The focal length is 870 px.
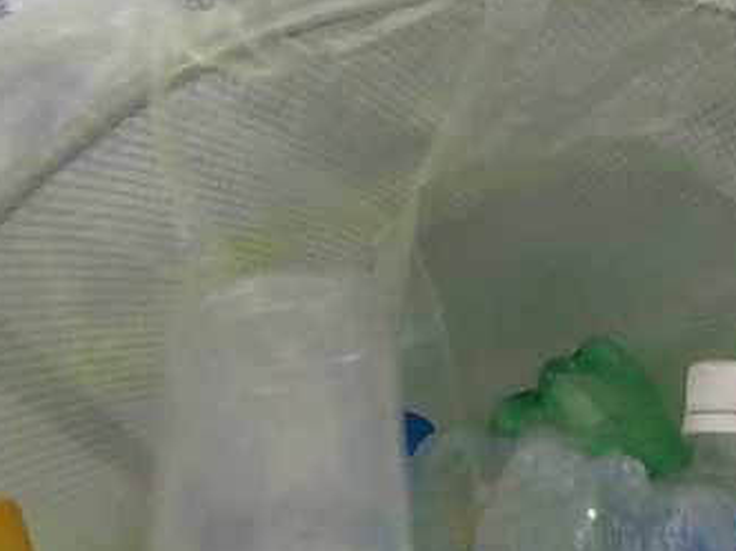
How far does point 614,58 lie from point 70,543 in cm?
18.0

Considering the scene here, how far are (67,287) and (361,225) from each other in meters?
0.084

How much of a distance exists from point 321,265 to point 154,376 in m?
0.057

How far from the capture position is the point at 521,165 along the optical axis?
0.245 metres

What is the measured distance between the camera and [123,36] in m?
0.203

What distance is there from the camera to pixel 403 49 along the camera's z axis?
0.217m

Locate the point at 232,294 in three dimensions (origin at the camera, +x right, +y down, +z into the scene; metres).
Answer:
(-0.037, 0.005, 0.246)

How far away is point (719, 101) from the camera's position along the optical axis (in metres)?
0.205

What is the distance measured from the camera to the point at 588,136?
230 mm

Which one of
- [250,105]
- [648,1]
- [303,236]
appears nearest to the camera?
[648,1]

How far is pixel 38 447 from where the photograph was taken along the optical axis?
0.715 ft

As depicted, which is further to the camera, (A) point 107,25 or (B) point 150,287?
(B) point 150,287

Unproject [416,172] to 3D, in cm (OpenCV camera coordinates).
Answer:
(1.4, -3.0, 25.0)

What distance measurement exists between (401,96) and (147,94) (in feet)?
0.211

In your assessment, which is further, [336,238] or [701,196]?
[336,238]

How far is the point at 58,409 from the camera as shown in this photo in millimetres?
225

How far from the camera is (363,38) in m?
0.215
